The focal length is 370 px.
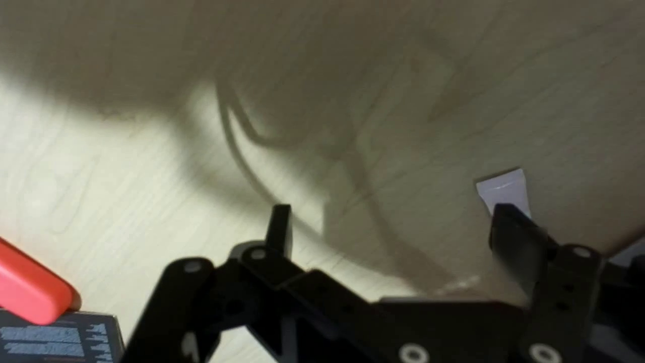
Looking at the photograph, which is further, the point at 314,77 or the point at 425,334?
the point at 314,77

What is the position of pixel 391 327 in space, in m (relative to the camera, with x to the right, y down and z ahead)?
(0.014, 0.030, 0.076)

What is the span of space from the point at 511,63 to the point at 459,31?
3.0cm

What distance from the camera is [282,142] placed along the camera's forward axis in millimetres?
207

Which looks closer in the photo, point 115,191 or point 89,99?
point 89,99

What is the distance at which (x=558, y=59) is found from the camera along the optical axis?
17.4 centimetres

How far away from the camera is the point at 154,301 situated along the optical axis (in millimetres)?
93

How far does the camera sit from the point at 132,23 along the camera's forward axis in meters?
0.190

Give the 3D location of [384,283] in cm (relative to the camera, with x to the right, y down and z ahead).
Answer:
(3.9, 6.5, 23.9)

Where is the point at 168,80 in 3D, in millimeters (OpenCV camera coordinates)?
(-85, -55, 200)

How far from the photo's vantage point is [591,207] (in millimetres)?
202

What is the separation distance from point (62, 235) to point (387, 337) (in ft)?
0.865

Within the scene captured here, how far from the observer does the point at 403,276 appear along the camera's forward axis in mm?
235

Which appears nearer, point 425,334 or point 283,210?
point 425,334

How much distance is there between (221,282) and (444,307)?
63mm

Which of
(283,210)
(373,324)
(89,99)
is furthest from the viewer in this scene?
(89,99)

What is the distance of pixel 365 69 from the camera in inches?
7.33

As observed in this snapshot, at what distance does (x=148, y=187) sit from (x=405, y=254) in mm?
165

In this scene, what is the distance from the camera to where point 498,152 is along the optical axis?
0.195 metres

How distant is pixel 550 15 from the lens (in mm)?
168

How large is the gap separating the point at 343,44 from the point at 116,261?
0.694ft

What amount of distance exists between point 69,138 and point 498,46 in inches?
9.56

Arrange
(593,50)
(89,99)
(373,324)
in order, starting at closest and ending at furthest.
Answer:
1. (373,324)
2. (593,50)
3. (89,99)
